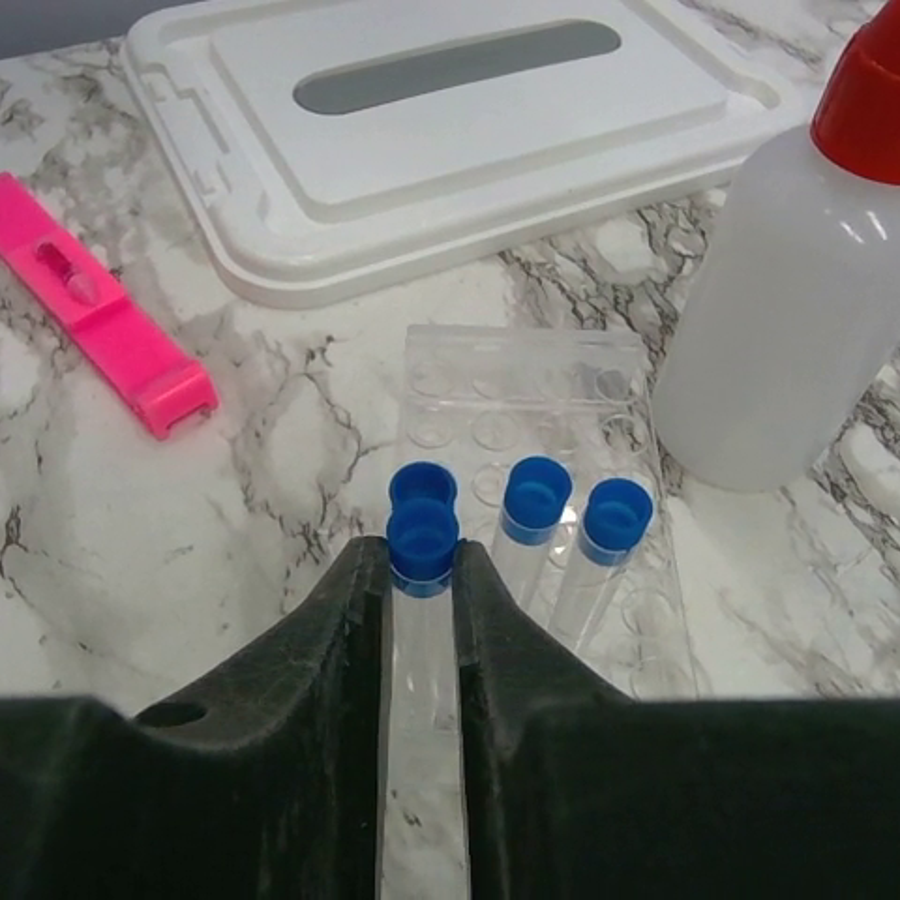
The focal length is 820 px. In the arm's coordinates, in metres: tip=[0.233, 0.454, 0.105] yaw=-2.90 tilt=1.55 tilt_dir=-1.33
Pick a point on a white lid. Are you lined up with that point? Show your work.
White lid: pixel (454, 158)
Spot straight below the gripper: (422, 558)
Gap right in the picture ≈ 0.010 m
Gap up in the picture ≈ 0.232 m
Picture right, in the arm's axes = (cos(yaw), sin(yaw)) = (cos(-2.90), sin(-2.90)) = (-0.971, -0.239)
Picture up, in the arm's axes = (-sin(yaw), cos(yaw)) = (0.239, -0.971)
Move = gap right * picture right + gap up * picture up = 0.010 * (-0.971, -0.239) + 0.232 * (0.239, -0.971) = (0.046, -0.228) m
Target = tip + move = (0.233, 0.454) + (0.046, -0.228) = (0.279, 0.226) m
Length of the move = sqrt(0.046^2 + (-0.228)^2) = 0.233 m
Lined up (within 0.02 m)? 0.233 >= 0.02, so no
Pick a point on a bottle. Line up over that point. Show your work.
Bottle: pixel (835, 244)
Spot straight below the gripper: (422, 558)
Gap right in the picture ≈ 0.095 m
Gap up in the picture ≈ 0.081 m
Picture right, in the arm's axes = (cos(yaw), sin(yaw)) = (cos(-2.90), sin(-2.90)) = (-0.971, -0.239)
Picture up, in the arm's axes = (-sin(yaw), cos(yaw)) = (0.239, -0.971)
Move = gap right * picture right + gap up * picture up = 0.095 * (-0.971, -0.239) + 0.081 * (0.239, -0.971) = (-0.073, -0.101) m
Target = tip + move = (0.233, 0.454) + (-0.073, -0.101) = (0.160, 0.353) m
Length of the move = sqrt((-0.073)^2 + (-0.101)^2) = 0.125 m
Lined up to begin with (within 0.02 m)? 0.125 >= 0.02, so no
